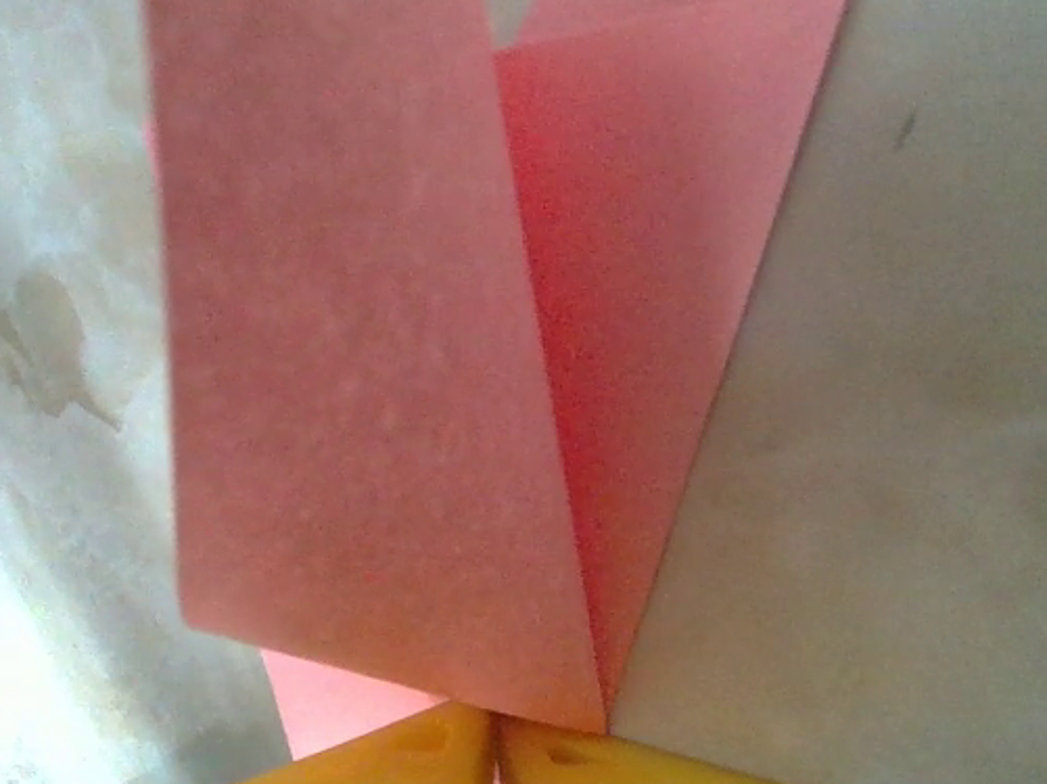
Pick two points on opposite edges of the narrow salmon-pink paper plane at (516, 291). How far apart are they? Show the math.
Physical size ~ 6.1 cm
Opposite edges: (502, 52), (542, 719)
Size in pixels = sqrt((542 - 502)**2 + (719 - 52)**2) = 668 px
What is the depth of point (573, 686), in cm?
7.9
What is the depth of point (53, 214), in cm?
12.3
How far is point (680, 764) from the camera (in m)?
0.074
